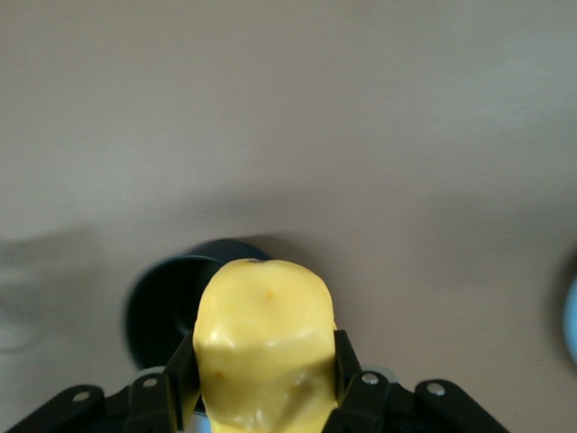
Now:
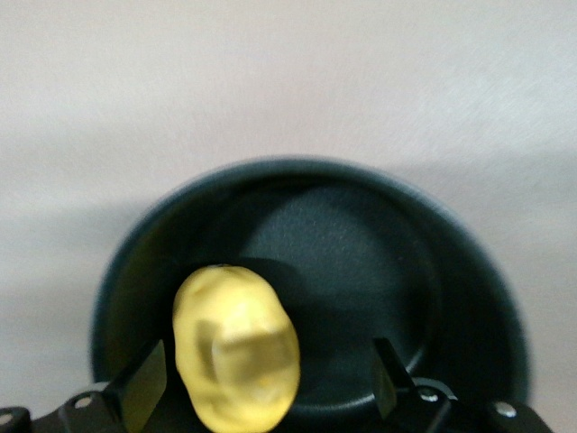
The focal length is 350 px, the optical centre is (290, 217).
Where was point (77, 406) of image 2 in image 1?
on the gripper
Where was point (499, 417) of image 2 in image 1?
on the gripper
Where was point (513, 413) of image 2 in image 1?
on the gripper
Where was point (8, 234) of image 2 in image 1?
[81, 274]
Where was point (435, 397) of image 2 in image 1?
on the gripper
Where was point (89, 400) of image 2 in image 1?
on the gripper
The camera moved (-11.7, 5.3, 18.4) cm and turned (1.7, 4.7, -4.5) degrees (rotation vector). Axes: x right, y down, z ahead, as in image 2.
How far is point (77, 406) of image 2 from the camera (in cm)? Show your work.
In image 1: it moves with the camera, so can't triangulate
Depth: about 10.1 cm
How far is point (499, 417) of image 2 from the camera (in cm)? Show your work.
In image 1: it moves with the camera, so can't triangulate
Depth: about 9.2 cm
